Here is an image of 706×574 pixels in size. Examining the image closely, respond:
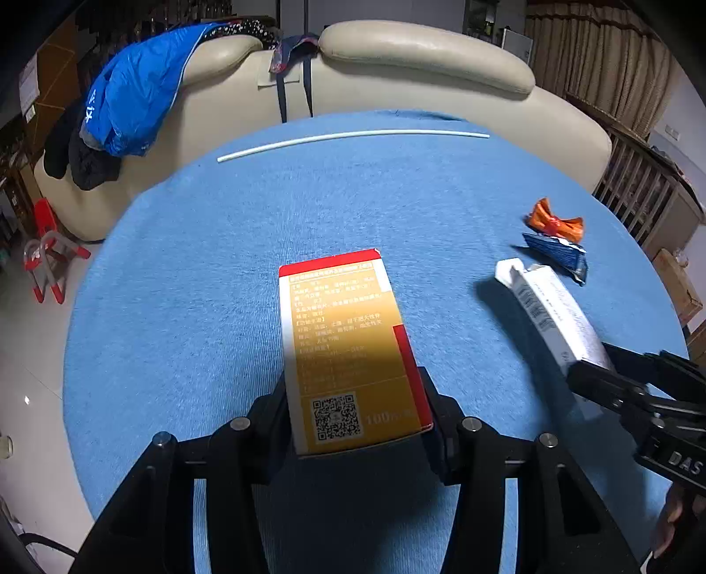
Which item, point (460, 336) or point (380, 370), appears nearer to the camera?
point (380, 370)

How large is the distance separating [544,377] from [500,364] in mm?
40

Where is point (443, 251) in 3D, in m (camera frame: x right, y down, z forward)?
(0.080, -0.044, 0.224)

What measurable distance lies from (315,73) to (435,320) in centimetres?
62.7

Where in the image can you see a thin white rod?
[354,134]

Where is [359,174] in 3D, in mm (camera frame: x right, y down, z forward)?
(9, -155, 303)

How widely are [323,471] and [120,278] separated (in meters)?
0.249

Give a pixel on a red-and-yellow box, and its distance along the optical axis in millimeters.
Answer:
(348, 349), 96 millimeters

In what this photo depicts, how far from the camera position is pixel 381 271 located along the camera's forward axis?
11.4 cm

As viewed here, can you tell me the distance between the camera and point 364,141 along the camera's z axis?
0.380 m

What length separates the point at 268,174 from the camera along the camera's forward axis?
30.4cm

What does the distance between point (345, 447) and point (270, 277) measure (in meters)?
0.151

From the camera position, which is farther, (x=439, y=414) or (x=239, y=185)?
(x=239, y=185)

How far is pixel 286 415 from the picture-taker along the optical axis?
0.287 feet

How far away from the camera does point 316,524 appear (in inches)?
4.05

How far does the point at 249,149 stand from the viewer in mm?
353

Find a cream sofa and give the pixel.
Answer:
(419, 57)

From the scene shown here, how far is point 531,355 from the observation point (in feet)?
0.539

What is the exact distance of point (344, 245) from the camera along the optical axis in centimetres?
22.3

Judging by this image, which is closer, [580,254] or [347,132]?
[580,254]

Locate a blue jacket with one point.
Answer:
(137, 93)
